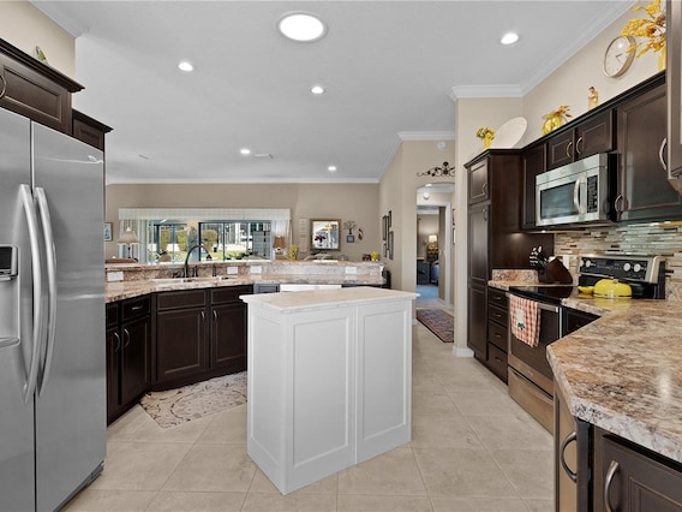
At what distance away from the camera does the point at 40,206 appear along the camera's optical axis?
1400 mm

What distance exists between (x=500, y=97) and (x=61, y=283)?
4.25 m

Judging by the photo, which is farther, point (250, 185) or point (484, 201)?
point (250, 185)

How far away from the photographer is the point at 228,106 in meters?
4.29

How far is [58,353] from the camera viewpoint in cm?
153

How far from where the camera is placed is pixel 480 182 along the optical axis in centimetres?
361

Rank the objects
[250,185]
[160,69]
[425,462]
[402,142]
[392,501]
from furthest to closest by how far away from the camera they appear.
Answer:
[250,185]
[402,142]
[160,69]
[425,462]
[392,501]

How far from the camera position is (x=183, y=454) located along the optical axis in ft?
6.89

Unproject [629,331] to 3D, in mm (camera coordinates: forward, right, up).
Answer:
(1303, 1068, -277)

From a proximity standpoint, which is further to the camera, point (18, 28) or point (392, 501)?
point (18, 28)

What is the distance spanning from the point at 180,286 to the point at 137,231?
6706 mm

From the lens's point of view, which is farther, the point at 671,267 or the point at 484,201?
the point at 484,201

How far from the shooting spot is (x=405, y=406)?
2178 millimetres

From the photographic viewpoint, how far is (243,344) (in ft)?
11.5

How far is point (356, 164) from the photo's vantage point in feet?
23.4

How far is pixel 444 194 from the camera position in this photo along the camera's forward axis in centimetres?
818

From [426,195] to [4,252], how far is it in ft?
25.6

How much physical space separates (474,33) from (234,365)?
3638 millimetres

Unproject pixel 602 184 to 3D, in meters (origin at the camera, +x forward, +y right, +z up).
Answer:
(2.37, 1.76, 0.48)

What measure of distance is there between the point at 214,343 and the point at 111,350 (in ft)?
3.27

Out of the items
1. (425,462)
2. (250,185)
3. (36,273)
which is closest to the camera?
(36,273)

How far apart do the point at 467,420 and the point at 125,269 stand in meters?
3.33

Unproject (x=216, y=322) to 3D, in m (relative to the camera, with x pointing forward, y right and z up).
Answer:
(3.31, -1.18, -0.63)
